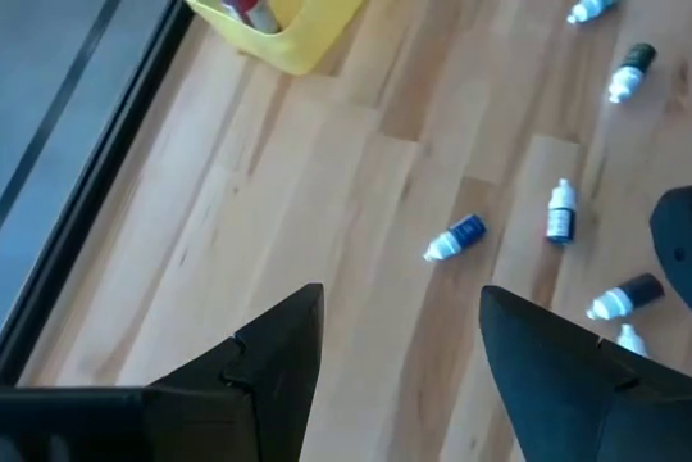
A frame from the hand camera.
Question: from the fingertips, is the yellow tray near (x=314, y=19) under 70 cm away
Answer: Yes

